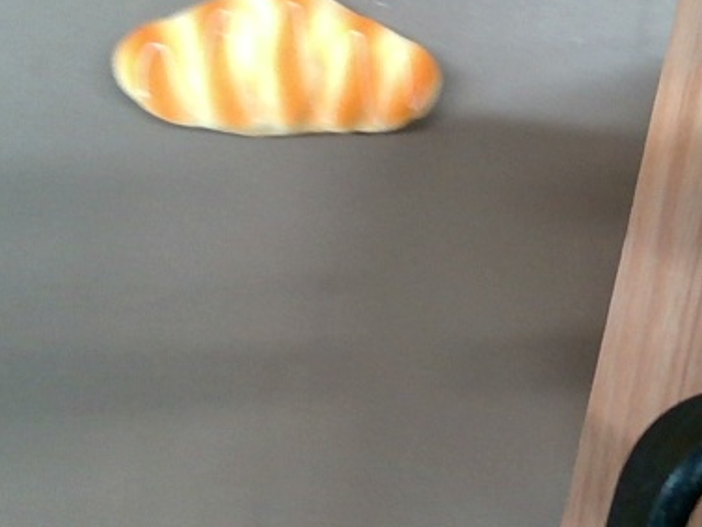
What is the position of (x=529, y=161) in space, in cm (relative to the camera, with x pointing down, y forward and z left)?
(-5.1, 35.5, -9.0)

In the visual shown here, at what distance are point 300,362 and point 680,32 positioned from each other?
9.79 inches

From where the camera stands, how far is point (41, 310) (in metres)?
0.365

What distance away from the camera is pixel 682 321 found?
16.8 centimetres

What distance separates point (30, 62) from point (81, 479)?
20.6 centimetres

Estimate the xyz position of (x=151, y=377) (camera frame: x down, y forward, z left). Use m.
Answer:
(0.057, 0.376, 0.098)

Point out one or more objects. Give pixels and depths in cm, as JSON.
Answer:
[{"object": "small striped bread roll", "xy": [276, 62], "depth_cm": 30.4}, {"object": "handle", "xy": [654, 492], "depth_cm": 11.4}]

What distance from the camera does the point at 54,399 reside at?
377 mm

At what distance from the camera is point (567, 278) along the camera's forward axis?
0.372 meters

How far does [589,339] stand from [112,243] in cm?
24.8

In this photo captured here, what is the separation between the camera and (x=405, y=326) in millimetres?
375

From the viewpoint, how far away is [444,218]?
361 millimetres

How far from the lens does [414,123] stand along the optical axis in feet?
1.144

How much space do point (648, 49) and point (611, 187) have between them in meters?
0.070

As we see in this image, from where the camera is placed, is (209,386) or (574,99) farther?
(209,386)

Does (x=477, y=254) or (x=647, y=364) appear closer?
(x=647, y=364)

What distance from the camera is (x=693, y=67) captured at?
0.594 ft

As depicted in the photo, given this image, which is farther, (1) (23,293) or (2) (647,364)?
(1) (23,293)
